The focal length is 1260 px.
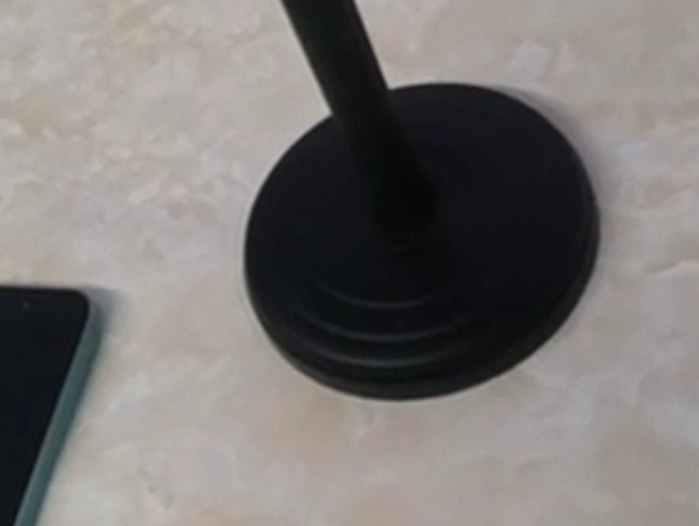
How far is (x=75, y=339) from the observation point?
403 millimetres

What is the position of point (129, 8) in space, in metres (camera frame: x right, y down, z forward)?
(-0.090, -0.104, 0.506)

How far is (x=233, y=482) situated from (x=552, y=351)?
0.333 feet

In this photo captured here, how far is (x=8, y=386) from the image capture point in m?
0.402

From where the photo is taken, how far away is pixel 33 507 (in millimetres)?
379

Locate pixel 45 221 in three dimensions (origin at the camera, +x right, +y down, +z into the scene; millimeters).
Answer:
(-111, -15, 451)

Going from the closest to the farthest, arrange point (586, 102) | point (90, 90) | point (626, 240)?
point (626, 240) < point (586, 102) < point (90, 90)

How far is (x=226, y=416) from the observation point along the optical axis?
0.384 meters

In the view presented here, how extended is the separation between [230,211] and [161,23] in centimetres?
10.8

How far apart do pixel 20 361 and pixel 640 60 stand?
0.229m

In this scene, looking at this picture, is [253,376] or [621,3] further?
[621,3]

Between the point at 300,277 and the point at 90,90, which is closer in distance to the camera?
the point at 300,277

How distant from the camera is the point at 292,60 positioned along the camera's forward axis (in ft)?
1.514

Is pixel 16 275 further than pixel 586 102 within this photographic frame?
Yes

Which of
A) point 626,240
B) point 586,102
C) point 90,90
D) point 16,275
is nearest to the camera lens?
point 626,240

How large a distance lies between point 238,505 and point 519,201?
0.406ft

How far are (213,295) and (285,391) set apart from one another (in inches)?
1.86

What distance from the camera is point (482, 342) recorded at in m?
0.359

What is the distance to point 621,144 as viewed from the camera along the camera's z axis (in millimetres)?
399

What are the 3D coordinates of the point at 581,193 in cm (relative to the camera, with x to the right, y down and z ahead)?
(7.0, -2.1, 37.7)

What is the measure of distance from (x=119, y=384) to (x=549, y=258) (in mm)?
143

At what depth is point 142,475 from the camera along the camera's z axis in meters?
0.380

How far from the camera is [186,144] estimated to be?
1.487ft
